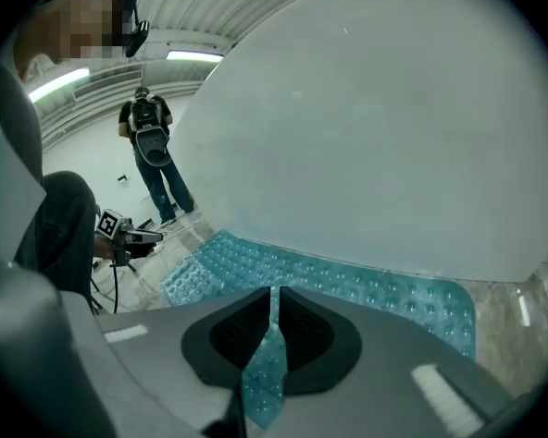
Measured from the camera, point 369,267 is 11.6 in away.
A string stretched from point 178,158 to point 354,164 would measure 31.8 in.
The vector from point 369,267 to point 374,273 has a length of 1.3 in.
The depth of point 246,212 is 19.4 in.
